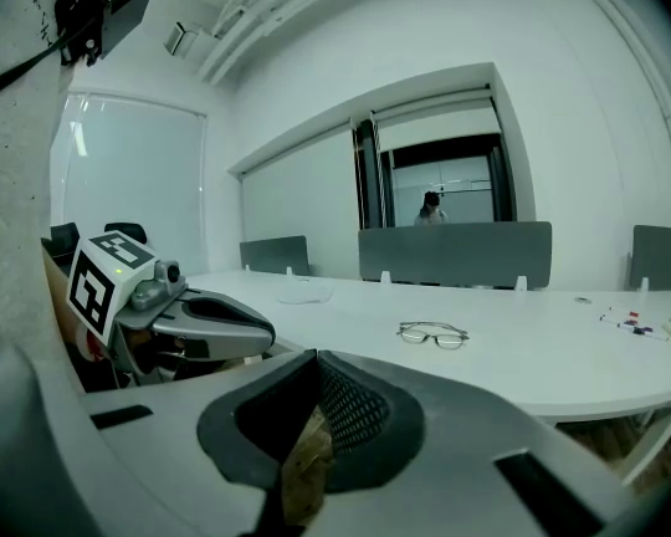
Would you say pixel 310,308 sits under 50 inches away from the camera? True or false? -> True.
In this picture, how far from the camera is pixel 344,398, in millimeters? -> 83 millimeters.
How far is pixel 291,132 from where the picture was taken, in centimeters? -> 117.4 centimeters.
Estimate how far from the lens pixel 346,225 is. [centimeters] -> 123.2 centimeters.
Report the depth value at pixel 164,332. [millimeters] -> 108 millimeters.
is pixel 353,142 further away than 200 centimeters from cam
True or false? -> False.
